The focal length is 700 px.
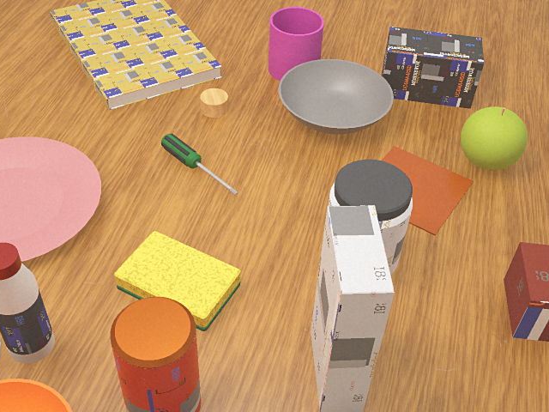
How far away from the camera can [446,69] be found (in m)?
0.915

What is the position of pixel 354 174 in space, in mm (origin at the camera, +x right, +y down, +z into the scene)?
(79, -31, 688)

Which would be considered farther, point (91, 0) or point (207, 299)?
point (91, 0)

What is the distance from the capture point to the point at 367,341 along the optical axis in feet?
1.792

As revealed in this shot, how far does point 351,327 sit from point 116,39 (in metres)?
0.646

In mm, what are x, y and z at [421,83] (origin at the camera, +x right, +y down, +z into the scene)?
(198, -164, 937)

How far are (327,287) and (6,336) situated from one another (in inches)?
11.50

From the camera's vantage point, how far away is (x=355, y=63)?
95.1cm

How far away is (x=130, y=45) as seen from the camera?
994 mm

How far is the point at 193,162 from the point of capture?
83.4cm

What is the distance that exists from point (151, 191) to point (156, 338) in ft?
1.024

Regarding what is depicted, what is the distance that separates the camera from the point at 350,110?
0.934m

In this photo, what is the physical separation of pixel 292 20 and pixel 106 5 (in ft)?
0.979

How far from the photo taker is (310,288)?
72.6 cm

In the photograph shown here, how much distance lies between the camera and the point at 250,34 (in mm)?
1062

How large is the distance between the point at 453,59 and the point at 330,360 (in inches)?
19.70

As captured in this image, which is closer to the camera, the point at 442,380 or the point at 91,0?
the point at 442,380

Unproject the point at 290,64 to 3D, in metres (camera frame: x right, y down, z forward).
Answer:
(0.022, -0.193, 0.955)

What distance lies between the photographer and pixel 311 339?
67.9 centimetres

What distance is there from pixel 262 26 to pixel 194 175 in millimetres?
351
